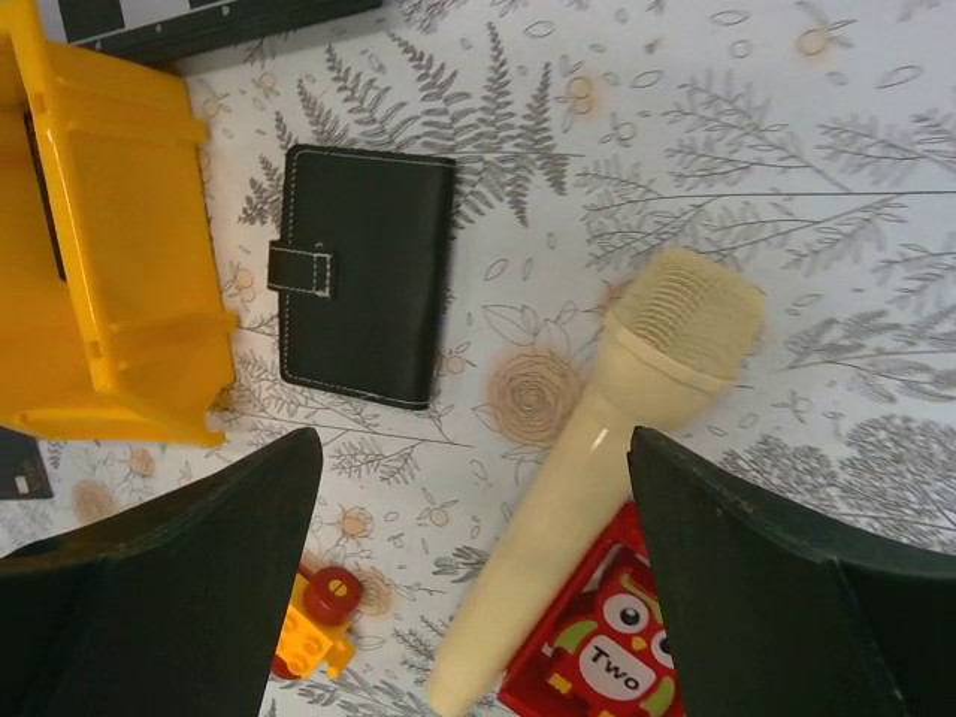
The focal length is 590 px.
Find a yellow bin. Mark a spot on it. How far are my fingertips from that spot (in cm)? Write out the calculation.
Where the fingertips would meet: at (472, 442), depth ≈ 14.9 cm
Yellow bin: at (114, 351), depth ≈ 22.2 cm
Ahead = object depth - fingertip depth = 22.2 - 14.9 = 7.3 cm
Right of the fingertips ≈ -13.8 cm
Down from the fingertips ≈ -2.5 cm
Distance = √(ahead² + right² + down²) = √(7.3² + (-13.8)² + (-2.5)²) = 15.8 cm
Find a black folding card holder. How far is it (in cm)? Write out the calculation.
Location: (360, 254)
Edges: (342, 393), (370, 151)
Apparent size = √((370 - 342)² + (393 - 151)²) = 244 px
Physical size ≈ 10.3 cm
Distance from the camera = focal length · physical size / apparent size = 590 · 10.3 / 244 = 24.9 cm
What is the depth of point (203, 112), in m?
0.273
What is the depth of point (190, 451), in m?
0.322
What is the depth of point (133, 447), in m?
0.336
